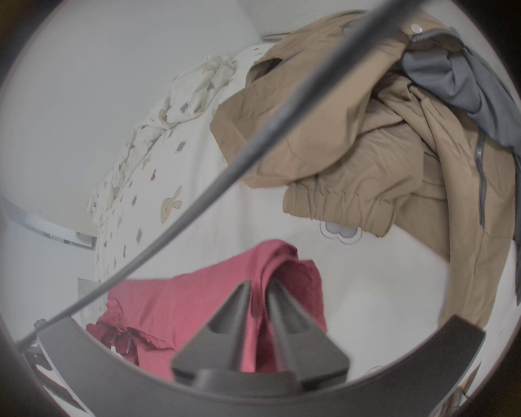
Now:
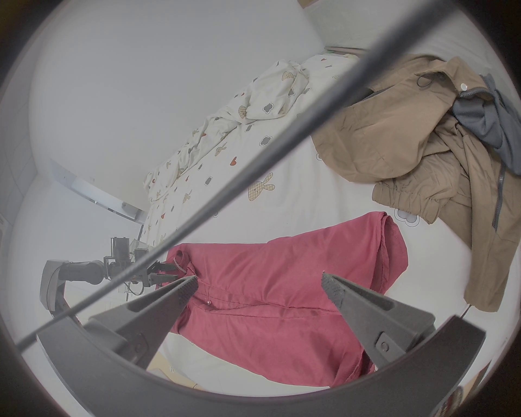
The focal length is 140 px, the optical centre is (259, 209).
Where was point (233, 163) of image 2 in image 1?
[152, 177]
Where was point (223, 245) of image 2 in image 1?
[141, 280]
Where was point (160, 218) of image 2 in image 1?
[104, 247]
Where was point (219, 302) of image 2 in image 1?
[154, 341]
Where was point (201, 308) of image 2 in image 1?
[142, 347]
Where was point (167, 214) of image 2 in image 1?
[108, 242]
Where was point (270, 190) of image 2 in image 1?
[178, 208]
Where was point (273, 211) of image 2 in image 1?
[179, 236]
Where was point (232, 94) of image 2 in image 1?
[162, 97]
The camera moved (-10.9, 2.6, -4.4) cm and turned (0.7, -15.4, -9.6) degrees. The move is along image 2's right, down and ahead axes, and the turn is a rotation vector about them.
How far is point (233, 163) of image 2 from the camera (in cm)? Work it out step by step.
Same point in image 1: (152, 177)
Lens distortion: too large to triangulate
Depth by eye ≈ 48.8 cm
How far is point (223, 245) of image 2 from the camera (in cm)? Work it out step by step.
Same point in image 1: (141, 280)
Lens distortion: too large to triangulate
Depth by eye ≈ 31.0 cm
